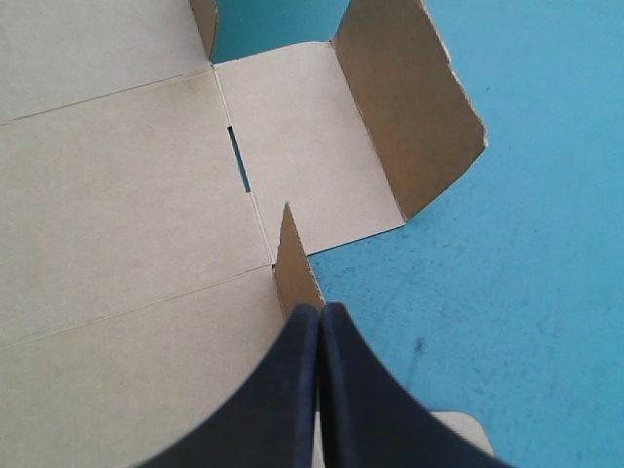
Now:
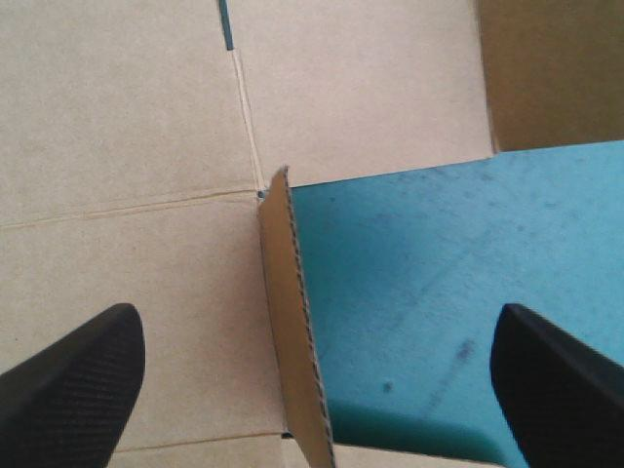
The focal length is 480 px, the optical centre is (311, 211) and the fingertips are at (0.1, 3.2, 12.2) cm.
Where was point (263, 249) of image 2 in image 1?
[280, 295]
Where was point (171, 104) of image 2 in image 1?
[217, 225]
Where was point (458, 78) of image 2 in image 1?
[375, 186]
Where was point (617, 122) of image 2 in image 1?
[444, 175]
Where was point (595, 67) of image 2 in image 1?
[429, 157]
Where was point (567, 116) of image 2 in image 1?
[427, 185]
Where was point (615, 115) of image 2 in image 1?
[444, 174]
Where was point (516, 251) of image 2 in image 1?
[433, 275]
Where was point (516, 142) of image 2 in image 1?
[412, 211]
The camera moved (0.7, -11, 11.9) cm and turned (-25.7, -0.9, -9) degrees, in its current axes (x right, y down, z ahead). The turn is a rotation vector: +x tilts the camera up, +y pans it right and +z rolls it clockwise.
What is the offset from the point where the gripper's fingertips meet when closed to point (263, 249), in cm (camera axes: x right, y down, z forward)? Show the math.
In image 1: (280, 295)
Lens distortion: small
Corrected for the turn = (280, 295) rotated by (25.7, 0.9, 9) degrees = (291, 71)
Disparity in y = 71 - 249 = -178 px
Pixels from centre = 71 - 211 = -140 px
Depth = (focal length * move down - pixels from centre * move ahead) / disparity = (480 * (-11) - (-140) * 11.9) / (-178) = (-5280 - (-1666)) / (-178) = -3614 / (-178) = 20.3 cm
Right of the camera = (x - centre x) * depth / focal length = (263 - 311) * 20.3 / 480 = -2.0 cm
Down from the camera = (y - centre y) * depth / focal length = (249 - 211) * 20.3 / 480 = 1.6 cm
From the fingertips = (right, down, depth) - fingertips = (-2.0, 1.6, 20.3) - (0.1, 3.2, 12.2) = (-2.1, -1.6, 8.1) cm
Is that point where the fingertips would close? no
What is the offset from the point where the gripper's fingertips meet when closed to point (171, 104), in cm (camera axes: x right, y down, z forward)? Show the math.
In image 1: (217, 225)
Lens distortion: small
Corrected for the turn = (217, 225) rotated by (25.7, 0.9, 9) degrees = (233, -18)
Disparity in y = -18 - 104 = -122 px
Pixels from centre = -18 - 211 = -229 px
Depth = (focal length * move down - pixels from centre * move ahead) / disparity = (480 * (-11) - (-229) * 11.9) / (-122) = (-5280 - (-2725.1)) / (-122) = -2554.9 / (-122) = 20.9 cm
Right of the camera = (x - centre x) * depth / focal length = (171 - 311) * 20.9 / 480 = -6.1 cm
Down from the camera = (y - centre y) * depth / focal length = (104 - 211) * 20.9 / 480 = -4.7 cm
From the fingertips = (right, down, depth) - fingertips = (-6.1, -4.7, 20.9) - (0.1, 3.2, 12.2) = (-6.2, -7.9, 8.7) cm
Is that point where the fingertips would close? no
